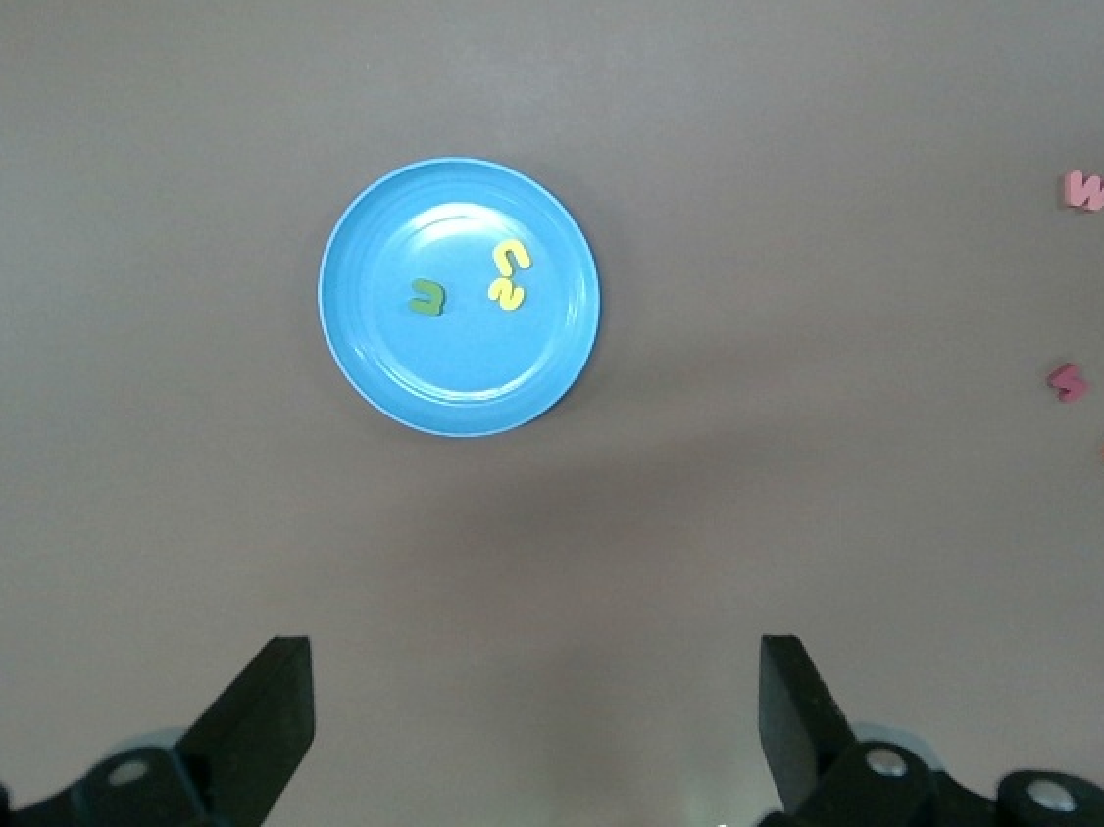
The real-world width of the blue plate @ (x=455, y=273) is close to 196 millimeters.
